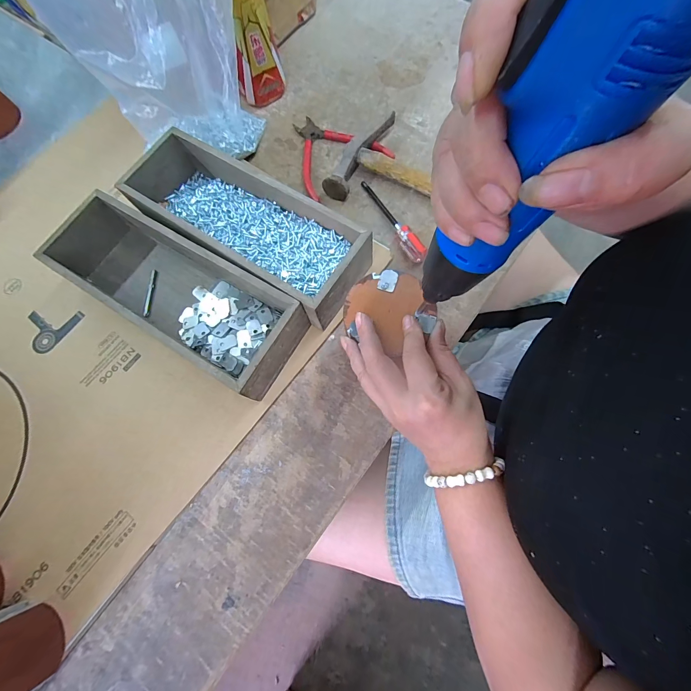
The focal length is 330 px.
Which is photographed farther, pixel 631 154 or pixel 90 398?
pixel 90 398

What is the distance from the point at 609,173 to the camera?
0.096 metres

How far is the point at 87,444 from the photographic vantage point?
0.347 meters

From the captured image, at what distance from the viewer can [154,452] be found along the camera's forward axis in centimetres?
34.1

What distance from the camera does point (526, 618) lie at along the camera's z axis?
0.684 feet

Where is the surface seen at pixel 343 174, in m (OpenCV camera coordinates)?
(-0.003, -0.212, 0.407)

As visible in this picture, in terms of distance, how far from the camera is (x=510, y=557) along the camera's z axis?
8.72 inches

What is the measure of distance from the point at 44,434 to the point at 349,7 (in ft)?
2.470

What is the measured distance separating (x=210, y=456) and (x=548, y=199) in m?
0.348

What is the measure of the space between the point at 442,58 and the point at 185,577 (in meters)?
0.735

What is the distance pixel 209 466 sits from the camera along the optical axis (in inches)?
13.16

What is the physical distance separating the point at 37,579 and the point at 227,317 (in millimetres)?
303

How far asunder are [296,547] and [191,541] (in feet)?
0.344

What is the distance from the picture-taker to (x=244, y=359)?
0.338 m

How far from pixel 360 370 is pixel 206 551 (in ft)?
0.781

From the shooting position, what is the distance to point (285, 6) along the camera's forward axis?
49.1cm

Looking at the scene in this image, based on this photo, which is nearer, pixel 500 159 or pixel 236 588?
pixel 500 159

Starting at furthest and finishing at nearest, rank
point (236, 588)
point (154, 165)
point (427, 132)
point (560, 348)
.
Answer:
point (427, 132), point (154, 165), point (236, 588), point (560, 348)

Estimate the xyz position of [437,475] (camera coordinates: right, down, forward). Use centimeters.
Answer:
(7.1, 10.0, 25.0)

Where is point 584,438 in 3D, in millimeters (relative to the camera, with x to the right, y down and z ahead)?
(123, 48, 168)

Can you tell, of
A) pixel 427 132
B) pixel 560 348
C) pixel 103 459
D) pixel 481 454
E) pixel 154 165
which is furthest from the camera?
pixel 427 132

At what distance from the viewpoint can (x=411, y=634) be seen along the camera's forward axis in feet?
2.811

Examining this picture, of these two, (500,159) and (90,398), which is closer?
(500,159)
